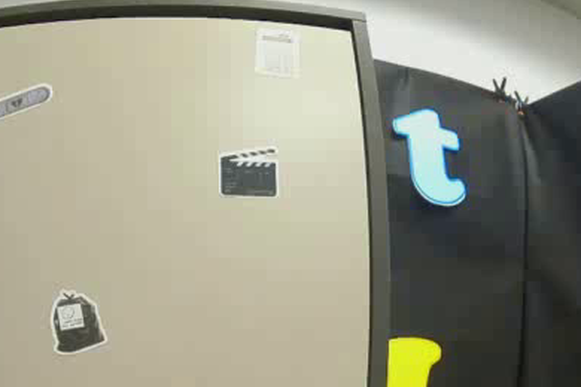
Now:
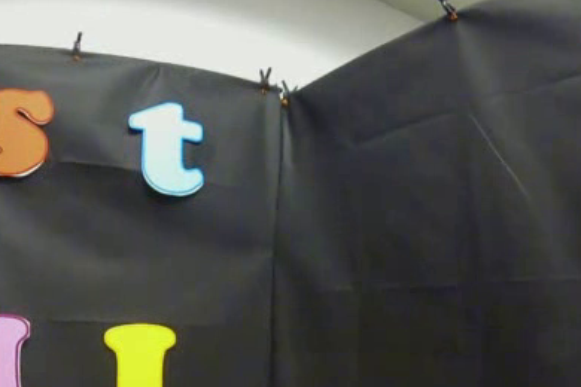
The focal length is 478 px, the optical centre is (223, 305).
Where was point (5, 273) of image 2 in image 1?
hidden
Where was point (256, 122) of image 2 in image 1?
[499, 134]
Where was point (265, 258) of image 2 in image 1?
[517, 273]
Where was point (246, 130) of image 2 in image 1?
[491, 141]
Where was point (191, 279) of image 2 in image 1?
[452, 292]
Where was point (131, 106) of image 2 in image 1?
[391, 110]
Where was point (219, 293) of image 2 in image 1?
[479, 308]
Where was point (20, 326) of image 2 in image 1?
hidden
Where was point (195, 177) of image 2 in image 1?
[459, 188]
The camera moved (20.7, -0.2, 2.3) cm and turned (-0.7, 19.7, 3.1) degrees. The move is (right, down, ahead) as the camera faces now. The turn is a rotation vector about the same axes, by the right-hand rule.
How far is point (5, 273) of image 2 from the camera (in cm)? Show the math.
Match in image 1: hidden, so can't triangulate
Depth ≈ 81.5 cm
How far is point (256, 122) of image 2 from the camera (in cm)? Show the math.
Match in image 1: (499, 134)
Lens distortion: too large to triangulate
Depth ≈ 106.4 cm
